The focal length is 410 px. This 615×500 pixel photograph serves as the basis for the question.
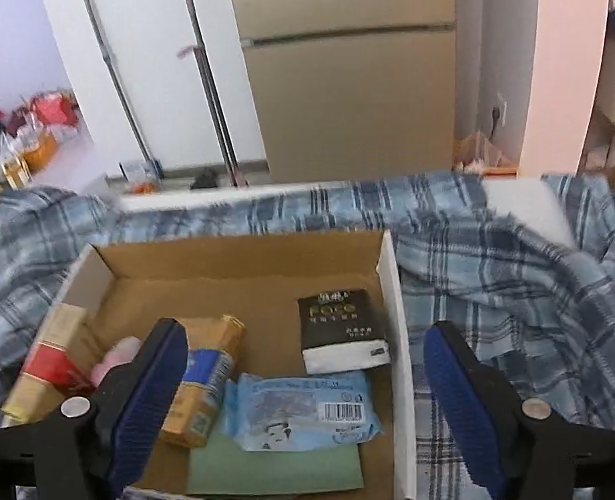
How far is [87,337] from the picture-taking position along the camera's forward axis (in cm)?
23.7

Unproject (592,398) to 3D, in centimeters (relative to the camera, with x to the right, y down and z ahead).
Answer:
(17.1, 9.3, 19.2)

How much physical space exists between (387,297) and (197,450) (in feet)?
0.499

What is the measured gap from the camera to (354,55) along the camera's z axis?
876mm

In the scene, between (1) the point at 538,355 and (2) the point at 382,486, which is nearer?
(2) the point at 382,486

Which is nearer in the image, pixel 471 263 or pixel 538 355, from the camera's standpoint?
pixel 538 355

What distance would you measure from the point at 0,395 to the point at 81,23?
62.11 inches

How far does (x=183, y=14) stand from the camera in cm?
125.9

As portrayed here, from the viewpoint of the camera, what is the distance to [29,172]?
2054mm

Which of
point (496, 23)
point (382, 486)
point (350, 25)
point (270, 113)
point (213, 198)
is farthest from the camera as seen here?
point (496, 23)

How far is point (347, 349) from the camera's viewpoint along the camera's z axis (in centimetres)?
22.0

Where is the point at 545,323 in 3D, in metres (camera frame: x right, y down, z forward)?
(0.157, 0.052, 0.237)

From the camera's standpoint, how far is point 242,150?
5.471 feet

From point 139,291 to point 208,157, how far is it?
1.487m

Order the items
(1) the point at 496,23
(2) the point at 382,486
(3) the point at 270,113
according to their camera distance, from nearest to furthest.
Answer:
1. (2) the point at 382,486
2. (3) the point at 270,113
3. (1) the point at 496,23

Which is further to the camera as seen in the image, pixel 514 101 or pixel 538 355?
pixel 514 101

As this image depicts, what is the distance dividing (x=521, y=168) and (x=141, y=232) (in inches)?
45.99

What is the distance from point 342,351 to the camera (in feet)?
0.721

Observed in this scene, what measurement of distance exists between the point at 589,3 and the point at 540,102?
0.337 metres

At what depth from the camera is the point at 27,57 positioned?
2.361 meters

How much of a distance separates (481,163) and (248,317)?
120.6cm

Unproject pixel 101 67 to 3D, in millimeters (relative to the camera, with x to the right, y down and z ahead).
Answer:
(-843, -732, 1403)

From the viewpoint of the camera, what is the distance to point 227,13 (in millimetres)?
1257
